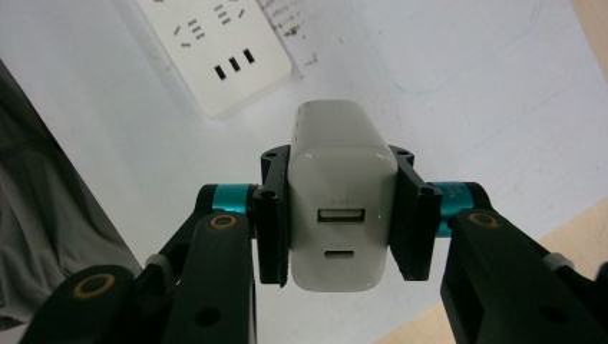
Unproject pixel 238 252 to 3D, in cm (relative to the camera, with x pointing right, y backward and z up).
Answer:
(-1.3, -6.4, -1.7)

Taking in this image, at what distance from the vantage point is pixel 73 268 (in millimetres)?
391

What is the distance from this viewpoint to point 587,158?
329 millimetres

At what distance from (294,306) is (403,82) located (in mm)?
247

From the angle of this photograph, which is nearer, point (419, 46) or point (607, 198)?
point (419, 46)

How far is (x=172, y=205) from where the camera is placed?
29.5 centimetres

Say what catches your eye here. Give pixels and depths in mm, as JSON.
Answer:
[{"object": "strip", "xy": [217, 49], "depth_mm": 262}]

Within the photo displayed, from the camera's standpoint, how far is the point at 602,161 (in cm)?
33.1

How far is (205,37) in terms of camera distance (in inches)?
10.27

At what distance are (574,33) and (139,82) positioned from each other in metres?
0.435

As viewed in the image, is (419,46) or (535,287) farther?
(419,46)

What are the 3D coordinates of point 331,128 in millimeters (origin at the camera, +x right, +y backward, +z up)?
(9, -103, 14)

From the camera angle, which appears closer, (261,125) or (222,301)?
(222,301)

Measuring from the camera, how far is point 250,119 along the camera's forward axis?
0.296 m

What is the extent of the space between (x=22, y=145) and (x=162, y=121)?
0.219 meters

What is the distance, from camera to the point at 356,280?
0.110 metres

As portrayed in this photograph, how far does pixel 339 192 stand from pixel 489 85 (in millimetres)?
299

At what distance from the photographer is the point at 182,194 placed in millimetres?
295
